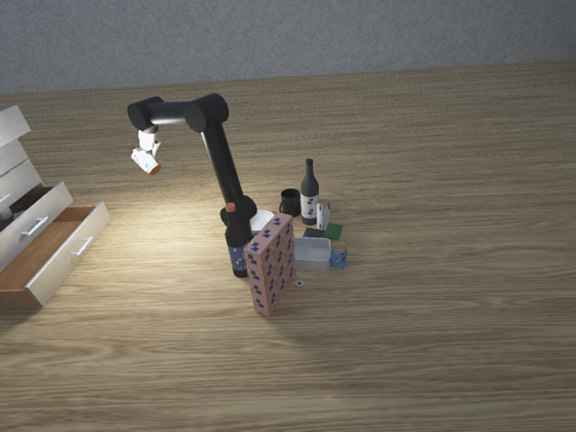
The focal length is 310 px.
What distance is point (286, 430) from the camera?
749 mm

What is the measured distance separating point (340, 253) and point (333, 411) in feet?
1.63

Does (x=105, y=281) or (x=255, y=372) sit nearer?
(x=255, y=372)

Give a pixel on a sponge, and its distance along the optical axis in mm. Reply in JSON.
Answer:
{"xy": [333, 232], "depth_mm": 1284}

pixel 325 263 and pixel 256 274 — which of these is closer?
pixel 256 274

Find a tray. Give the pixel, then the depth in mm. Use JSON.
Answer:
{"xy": [313, 252], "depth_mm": 1247}

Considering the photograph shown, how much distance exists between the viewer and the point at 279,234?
93.6 centimetres

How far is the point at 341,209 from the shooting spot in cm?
148.4

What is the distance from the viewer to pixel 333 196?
158.0 centimetres

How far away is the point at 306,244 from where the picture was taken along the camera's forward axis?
126.9 cm

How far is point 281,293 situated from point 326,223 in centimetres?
40.0

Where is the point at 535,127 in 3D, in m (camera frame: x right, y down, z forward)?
(1.695, -0.609, 2.143)

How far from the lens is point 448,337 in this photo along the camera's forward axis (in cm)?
92.2

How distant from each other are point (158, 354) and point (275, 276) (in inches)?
16.32

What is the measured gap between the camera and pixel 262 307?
3.284 ft

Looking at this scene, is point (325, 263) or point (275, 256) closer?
point (275, 256)

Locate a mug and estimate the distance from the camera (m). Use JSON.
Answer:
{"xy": [290, 203], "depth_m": 1.403}

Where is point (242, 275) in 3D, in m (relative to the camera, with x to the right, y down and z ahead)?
(-0.168, 0.219, 1.152)

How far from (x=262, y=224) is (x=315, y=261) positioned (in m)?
0.37

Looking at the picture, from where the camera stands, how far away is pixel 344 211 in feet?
4.82

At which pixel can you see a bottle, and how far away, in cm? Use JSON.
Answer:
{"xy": [309, 195], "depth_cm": 130.2}
